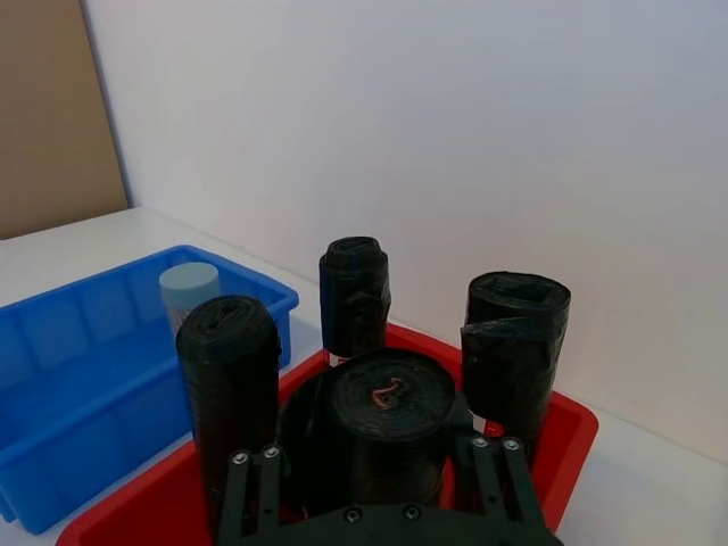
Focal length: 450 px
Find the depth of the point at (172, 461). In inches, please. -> Looks like 9.2 inches.
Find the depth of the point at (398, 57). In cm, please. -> 37.7 centimeters from the camera.
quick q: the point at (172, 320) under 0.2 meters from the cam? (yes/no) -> no
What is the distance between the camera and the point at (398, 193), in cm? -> Approximately 42.6 centimeters.
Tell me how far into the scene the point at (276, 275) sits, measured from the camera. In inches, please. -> Close to 22.7 inches.
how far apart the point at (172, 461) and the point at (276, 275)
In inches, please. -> About 14.0 inches.
